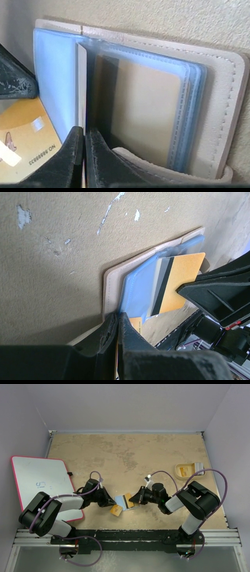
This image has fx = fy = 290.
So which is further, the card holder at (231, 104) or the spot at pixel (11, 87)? The spot at pixel (11, 87).
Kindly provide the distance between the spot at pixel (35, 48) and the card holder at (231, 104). Approx. 14 cm.
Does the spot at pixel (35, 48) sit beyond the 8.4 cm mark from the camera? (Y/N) Y.
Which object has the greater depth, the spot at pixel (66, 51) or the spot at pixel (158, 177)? The spot at pixel (66, 51).
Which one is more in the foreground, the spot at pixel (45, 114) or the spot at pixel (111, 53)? The spot at pixel (111, 53).
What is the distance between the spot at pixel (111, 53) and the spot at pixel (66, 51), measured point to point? Approx. 3 cm.
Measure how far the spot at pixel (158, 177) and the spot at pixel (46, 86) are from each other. Approx. 11 cm.
